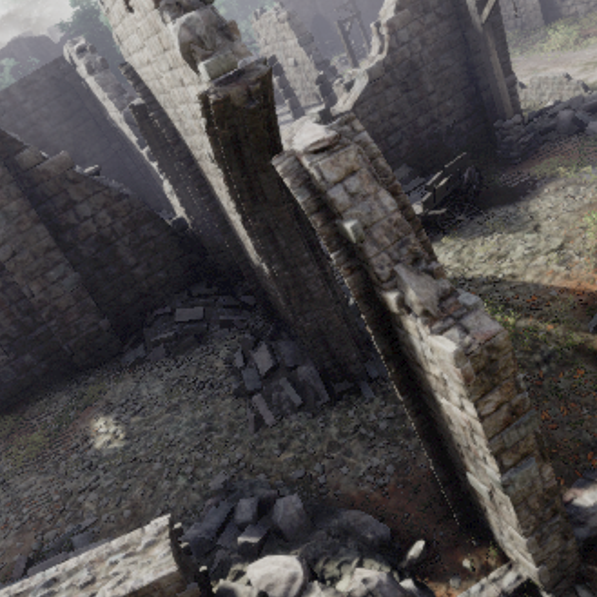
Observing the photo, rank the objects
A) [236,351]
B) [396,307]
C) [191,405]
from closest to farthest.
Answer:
[396,307] → [191,405] → [236,351]

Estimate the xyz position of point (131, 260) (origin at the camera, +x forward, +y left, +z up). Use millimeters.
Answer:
(15077, 4401, 1006)

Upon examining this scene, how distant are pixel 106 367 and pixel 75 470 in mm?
4114

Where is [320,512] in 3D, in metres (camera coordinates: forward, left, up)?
(8.55, -0.30, -3.14)

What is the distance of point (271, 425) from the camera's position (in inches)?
405

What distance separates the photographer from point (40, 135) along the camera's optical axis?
71.9 feet

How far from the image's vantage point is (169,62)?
8.29 metres

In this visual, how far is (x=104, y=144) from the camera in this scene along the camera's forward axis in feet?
75.5

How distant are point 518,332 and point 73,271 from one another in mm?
10345

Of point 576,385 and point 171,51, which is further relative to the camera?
point 576,385

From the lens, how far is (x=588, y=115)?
56.3 ft

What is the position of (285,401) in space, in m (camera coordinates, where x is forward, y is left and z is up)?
(10.59, 0.25, -1.88)

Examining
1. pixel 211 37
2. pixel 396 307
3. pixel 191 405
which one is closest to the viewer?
pixel 396 307

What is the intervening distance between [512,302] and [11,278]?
37.6 feet

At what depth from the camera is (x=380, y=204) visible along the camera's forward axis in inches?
231

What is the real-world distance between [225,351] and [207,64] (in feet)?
24.7

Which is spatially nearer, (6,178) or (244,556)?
(244,556)

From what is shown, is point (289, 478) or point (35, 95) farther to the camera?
point (35, 95)

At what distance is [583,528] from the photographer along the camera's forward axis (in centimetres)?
729

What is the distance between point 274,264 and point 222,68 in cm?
327

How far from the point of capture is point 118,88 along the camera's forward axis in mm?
18582

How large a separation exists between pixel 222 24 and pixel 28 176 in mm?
8495

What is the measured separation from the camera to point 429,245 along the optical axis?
6291 millimetres
